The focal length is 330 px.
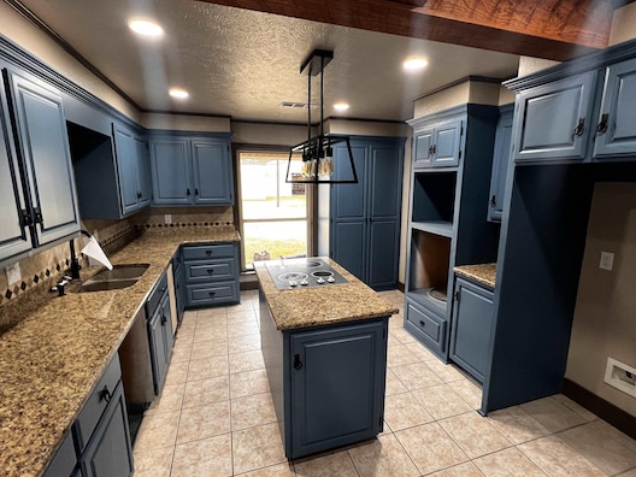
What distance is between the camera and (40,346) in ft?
5.00

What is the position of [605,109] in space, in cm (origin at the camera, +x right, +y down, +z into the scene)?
(135, -61, 149)

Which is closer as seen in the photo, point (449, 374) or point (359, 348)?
point (359, 348)

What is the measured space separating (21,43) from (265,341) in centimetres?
222

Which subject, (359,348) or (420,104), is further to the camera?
(420,104)

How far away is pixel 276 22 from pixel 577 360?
304 centimetres

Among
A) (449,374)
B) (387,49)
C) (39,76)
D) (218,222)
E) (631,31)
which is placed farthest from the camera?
(218,222)

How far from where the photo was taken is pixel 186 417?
92.3 inches

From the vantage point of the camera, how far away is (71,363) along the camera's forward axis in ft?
4.56

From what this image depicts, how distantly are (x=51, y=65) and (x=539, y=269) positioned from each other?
3.18 metres

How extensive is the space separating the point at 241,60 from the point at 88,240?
6.25 ft

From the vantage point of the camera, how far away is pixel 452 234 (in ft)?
9.27

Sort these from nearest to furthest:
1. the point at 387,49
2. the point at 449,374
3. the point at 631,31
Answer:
the point at 631,31
the point at 387,49
the point at 449,374

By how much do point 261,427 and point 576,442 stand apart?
2043 mm

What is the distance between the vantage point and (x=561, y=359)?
2.41m

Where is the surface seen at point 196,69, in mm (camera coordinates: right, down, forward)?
(-888, -1252, 2533)

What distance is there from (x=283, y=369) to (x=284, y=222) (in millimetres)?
3379

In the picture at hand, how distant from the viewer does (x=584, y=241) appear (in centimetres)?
226

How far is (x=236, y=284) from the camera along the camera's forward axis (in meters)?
4.30

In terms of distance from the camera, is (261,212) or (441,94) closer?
(441,94)

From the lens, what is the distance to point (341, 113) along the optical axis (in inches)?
160

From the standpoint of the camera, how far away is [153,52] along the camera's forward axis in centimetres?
223

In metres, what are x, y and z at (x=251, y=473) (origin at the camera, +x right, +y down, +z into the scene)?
(-0.37, 1.34, 1.86)
